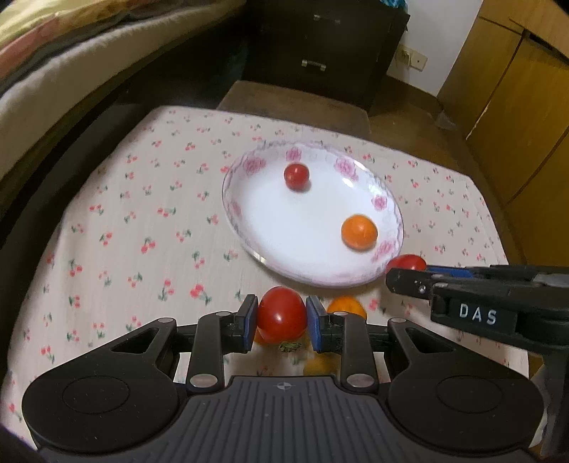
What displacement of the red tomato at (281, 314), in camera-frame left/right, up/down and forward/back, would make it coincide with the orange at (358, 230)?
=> right: 7 centimeters; up: 5 centimeters; forward: 10 centimeters
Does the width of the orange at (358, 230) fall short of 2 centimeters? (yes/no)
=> no
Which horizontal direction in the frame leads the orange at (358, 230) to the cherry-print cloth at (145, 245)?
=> left
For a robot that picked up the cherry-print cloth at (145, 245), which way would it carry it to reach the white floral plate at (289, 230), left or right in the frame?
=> right
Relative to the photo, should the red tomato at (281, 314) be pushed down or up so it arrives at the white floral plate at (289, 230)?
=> up
